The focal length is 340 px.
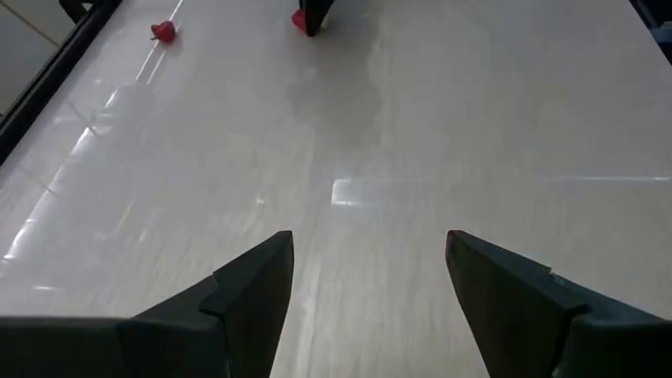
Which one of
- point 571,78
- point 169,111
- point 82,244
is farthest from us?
point 169,111

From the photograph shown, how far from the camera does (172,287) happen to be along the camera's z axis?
0.29m

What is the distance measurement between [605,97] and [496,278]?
1.249 feet

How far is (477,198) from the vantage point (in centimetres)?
30.3

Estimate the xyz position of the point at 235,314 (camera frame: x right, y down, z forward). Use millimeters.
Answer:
(-19, 22, 62)

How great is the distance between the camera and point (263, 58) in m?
0.44

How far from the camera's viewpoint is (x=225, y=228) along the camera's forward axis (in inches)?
12.36

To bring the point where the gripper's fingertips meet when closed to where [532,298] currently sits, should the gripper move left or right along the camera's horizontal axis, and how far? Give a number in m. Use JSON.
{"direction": "right", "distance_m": 0.028}

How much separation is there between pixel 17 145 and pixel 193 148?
0.23m

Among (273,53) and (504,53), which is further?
(273,53)

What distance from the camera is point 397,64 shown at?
1.348 feet

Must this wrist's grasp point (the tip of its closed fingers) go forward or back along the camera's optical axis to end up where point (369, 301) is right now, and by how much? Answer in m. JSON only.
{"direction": "forward", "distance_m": 0.156}

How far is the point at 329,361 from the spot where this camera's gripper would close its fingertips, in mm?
172

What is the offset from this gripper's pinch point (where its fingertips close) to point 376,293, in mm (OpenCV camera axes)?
(19, 60, 159)

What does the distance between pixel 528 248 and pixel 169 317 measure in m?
0.28

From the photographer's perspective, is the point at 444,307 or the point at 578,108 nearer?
the point at 444,307

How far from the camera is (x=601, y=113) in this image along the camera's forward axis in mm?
338

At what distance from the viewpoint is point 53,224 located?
0.34m

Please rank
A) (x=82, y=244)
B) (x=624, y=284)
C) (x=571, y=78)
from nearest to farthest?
(x=624, y=284)
(x=82, y=244)
(x=571, y=78)

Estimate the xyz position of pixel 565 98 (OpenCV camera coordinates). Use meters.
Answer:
(0.238, -0.100, 0.355)

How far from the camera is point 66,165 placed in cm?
37.9

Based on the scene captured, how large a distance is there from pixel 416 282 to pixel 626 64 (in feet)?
1.14

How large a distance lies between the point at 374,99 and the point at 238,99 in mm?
161

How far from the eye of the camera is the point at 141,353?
37 millimetres

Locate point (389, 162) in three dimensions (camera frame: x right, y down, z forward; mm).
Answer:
(49, -30, 334)

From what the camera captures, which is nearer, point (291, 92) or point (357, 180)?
point (357, 180)

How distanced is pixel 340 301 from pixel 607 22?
46.3cm
